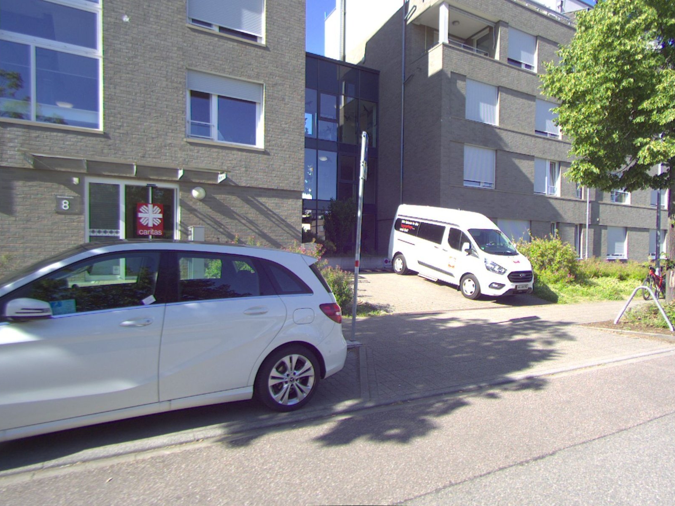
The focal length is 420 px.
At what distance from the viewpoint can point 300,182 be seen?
41.3 feet

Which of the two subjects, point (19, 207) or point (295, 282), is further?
point (19, 207)

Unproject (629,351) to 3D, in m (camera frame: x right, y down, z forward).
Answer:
(4.78, 1.56, 6.50)

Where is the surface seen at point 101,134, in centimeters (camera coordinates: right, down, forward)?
(-562, -272, 1034)

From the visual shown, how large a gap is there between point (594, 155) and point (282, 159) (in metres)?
8.09

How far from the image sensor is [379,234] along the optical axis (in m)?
21.6

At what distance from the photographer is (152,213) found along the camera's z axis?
36.4ft

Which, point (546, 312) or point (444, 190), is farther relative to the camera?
point (444, 190)

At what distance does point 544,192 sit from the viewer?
2056 cm

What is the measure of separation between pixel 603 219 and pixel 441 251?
16.3m

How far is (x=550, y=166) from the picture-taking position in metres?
21.3

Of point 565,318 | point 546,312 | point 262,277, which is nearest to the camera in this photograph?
point 262,277

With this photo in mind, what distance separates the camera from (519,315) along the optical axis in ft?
30.0

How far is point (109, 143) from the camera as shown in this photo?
1037 centimetres

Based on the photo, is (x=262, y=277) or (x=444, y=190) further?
(x=444, y=190)

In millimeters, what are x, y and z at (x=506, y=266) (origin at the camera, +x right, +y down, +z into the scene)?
(4532, 341, 10881)

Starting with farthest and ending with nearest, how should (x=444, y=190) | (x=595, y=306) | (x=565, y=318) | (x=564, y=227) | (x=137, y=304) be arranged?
(x=564, y=227)
(x=444, y=190)
(x=595, y=306)
(x=565, y=318)
(x=137, y=304)

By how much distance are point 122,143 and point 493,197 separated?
596 inches

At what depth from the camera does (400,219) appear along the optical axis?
14262 millimetres

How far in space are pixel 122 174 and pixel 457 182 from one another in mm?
12936

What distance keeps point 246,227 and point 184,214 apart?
165 cm

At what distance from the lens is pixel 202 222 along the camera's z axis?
11410 millimetres

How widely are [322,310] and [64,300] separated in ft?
7.03
